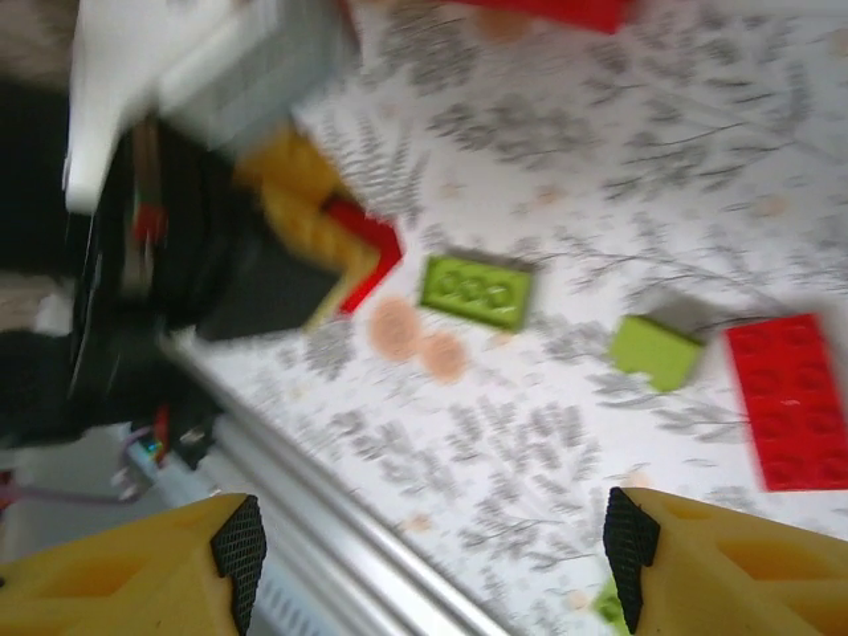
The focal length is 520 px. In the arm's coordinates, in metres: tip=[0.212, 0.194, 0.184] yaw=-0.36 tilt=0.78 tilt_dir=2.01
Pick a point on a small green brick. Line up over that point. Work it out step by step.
Small green brick: at (490, 294)
Going straight down, the gripper lands at: (651, 413)
Gap right in the image ≈ -0.076 m
Gap up in the image ≈ 0.060 m
Image right, in the arm's axes = (cos(yaw), sin(yaw)) = (cos(-0.36), sin(-0.36)) = (0.936, -0.352)
Image up, in the arm's axes = (-sin(yaw), cos(yaw)) = (0.352, 0.936)
Move = gap right * image right + gap up * image up = -0.076 * (0.936, -0.352) + 0.060 * (0.352, 0.936) = (-0.050, 0.083) m
New position = tip + move = (0.212, 0.194) + (-0.050, 0.083) = (0.162, 0.277) m
Length of the move = sqrt((-0.050)^2 + 0.083^2) = 0.097 m
Lined up to begin with (within 0.02 m)? 0.097 >= 0.02, so no
